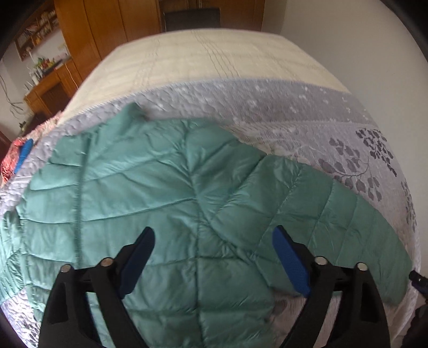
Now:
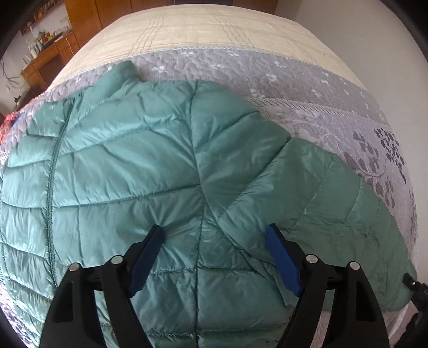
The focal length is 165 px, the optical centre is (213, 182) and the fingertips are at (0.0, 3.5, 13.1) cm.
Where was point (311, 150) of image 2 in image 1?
[282, 163]
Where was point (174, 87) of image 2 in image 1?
[172, 127]
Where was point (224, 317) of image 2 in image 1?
[218, 295]
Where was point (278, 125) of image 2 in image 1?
[254, 147]
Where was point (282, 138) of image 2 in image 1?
[256, 157]
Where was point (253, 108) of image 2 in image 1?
[232, 136]
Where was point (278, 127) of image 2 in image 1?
[254, 149]
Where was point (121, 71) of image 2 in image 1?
[128, 112]
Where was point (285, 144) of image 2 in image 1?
[259, 162]
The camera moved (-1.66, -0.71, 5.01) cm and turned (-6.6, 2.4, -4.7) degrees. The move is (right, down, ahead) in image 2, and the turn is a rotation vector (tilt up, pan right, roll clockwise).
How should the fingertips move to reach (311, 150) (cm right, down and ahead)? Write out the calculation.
Match in image 1: (282, 163)
Lens distortion: too large to triangulate
Depth ≈ 13.8 cm
Right of the camera ≈ 9.6 cm
Down from the camera ≈ -3.1 cm
Offset = (right, down, depth) - fingertips = (9.6, -3.1, 13.8) - (0.0, 3.5, 13.1) = (9.6, -6.6, 0.7) cm
Between the fingers? no
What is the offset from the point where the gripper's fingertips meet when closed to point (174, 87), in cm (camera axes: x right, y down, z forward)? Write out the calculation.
Match in image 1: (172, 127)
Lens distortion: too large to triangulate
Depth ≈ 13.7 cm
Right of the camera ≈ -3.8 cm
Down from the camera ≈ -9.2 cm
Offset = (right, down, depth) - fingertips = (-3.8, -9.2, 13.7) - (0.0, 3.5, 13.1) = (-3.8, -12.7, 0.6) cm
Between the fingers? no
